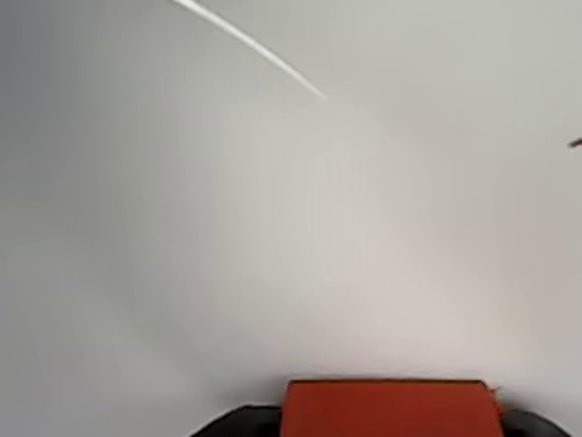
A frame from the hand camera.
> From this vantage point, how far off is pixel (522,415)?
10.1 cm
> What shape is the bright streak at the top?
A thin, tapering curve
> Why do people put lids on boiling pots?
A lid traps heat and steam, so the food cooks faster and uses less energy.
> In this picture, how far from the camera is pixel (309,364)?
10.6 cm
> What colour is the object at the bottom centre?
The object at the bottom centre is red.
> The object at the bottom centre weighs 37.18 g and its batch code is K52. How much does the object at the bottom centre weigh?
37.18 g
> Check whether the distance from the camera to the spot near (61,208) is below 5 cm.
no
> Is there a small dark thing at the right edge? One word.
Yes
